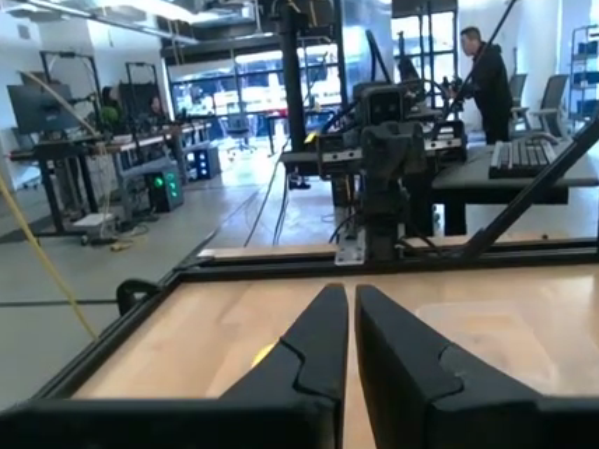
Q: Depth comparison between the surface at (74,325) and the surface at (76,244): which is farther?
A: The surface at (76,244)
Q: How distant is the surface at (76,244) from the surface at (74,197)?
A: 0.67 meters
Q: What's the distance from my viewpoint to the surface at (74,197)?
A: 4.76 meters
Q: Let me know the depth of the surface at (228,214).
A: 4.74 meters
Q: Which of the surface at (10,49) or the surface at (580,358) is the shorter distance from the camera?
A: The surface at (580,358)
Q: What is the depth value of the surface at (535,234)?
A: 0.84 meters
